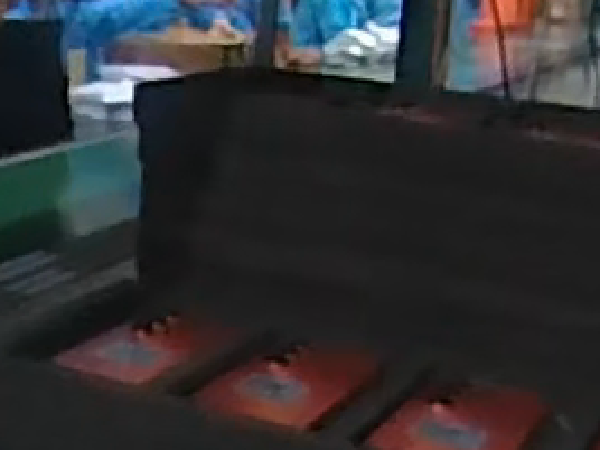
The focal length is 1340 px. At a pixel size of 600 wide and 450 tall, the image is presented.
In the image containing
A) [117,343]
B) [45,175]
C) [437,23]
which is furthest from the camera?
[45,175]

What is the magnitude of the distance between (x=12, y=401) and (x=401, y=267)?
29.9cm

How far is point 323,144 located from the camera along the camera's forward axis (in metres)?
0.951

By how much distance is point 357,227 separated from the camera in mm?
958

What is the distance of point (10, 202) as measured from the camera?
233.0cm

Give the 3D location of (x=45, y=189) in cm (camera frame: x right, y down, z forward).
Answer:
(-46.5, -6.5, 241.8)

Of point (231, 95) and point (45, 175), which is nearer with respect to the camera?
point (231, 95)

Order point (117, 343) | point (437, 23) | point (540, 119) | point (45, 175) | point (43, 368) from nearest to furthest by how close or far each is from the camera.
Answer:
point (43, 368), point (117, 343), point (540, 119), point (437, 23), point (45, 175)

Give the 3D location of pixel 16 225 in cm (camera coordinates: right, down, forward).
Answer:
(-50.1, 0.0, 233.6)

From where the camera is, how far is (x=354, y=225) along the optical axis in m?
0.957

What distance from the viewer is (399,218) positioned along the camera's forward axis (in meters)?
0.952

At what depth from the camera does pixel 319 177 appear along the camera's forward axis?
955 millimetres

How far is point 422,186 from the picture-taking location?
37.24 inches

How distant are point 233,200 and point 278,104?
0.077 meters

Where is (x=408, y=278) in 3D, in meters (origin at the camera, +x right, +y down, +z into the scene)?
(0.076, 0.038, 0.959)

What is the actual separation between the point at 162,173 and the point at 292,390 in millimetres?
205

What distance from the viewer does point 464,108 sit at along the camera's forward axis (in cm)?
105.0

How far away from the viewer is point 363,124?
0.947 m

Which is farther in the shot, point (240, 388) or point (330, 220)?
point (330, 220)

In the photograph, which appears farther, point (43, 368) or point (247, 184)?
point (247, 184)

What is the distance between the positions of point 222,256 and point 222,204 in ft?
0.125

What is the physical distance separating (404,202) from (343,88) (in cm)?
19.3

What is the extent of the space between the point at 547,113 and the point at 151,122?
0.303 metres
